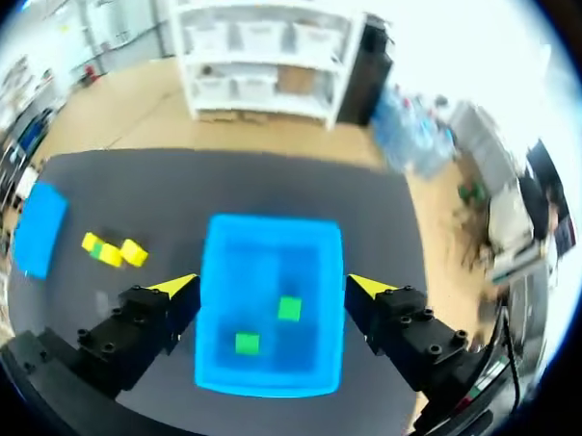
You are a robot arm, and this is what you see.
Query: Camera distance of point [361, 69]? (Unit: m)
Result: 1.053
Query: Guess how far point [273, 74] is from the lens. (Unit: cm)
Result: 114.1
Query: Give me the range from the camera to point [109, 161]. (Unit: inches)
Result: 13.4
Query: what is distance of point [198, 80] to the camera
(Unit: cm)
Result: 106.0
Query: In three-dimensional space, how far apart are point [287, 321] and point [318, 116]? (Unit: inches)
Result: 63.1
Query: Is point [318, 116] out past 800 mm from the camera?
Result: yes
